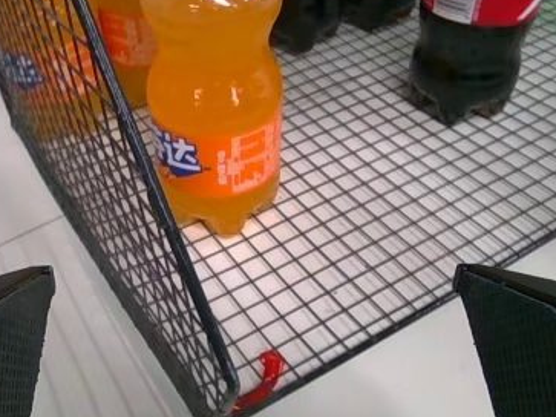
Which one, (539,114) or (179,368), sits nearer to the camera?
(179,368)

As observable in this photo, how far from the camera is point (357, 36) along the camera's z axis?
44.5 centimetres

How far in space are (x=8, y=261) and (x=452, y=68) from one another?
0.256 meters

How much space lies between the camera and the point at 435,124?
14.60 inches

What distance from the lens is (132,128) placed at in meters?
0.148

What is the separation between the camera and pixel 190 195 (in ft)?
0.913

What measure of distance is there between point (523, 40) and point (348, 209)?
0.131 metres

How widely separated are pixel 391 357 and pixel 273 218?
97mm

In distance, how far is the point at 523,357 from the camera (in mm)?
89

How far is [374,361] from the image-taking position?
9.91 inches

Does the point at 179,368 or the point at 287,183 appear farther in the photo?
the point at 287,183

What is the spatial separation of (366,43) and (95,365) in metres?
0.298

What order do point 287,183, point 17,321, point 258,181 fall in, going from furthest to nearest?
point 287,183
point 258,181
point 17,321

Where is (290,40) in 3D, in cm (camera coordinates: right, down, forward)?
(0.7, -11.2, 41.2)

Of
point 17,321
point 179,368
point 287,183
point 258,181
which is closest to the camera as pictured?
point 17,321

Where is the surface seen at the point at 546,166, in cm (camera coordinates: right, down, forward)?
(14.2, -2.2, 34.3)

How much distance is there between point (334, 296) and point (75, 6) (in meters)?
0.177

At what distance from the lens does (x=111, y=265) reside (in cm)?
26.8

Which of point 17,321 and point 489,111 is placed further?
point 489,111

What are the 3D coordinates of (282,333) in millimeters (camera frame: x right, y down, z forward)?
(1, 54, 263)

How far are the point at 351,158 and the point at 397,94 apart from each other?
0.071m

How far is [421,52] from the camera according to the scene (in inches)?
13.88

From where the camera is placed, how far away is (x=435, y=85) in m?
0.353
